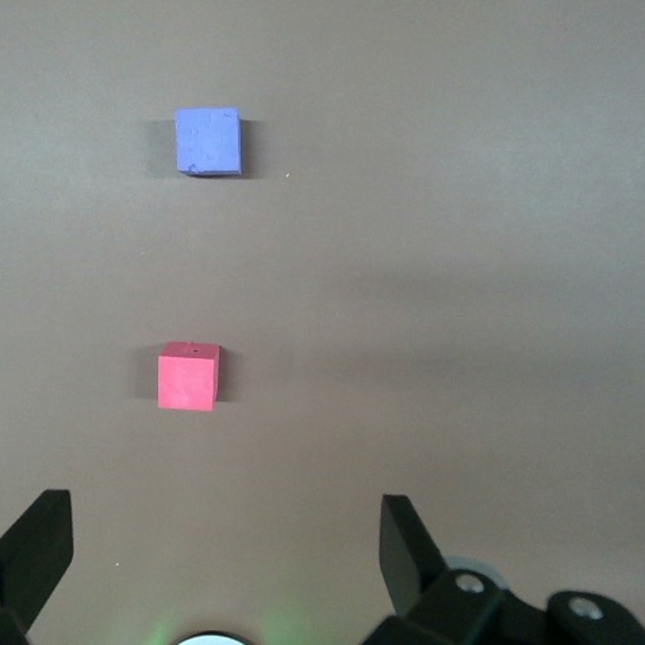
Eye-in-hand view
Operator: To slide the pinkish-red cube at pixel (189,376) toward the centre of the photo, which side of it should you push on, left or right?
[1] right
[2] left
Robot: 2
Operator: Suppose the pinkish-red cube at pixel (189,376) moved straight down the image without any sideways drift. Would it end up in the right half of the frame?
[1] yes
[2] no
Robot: 2
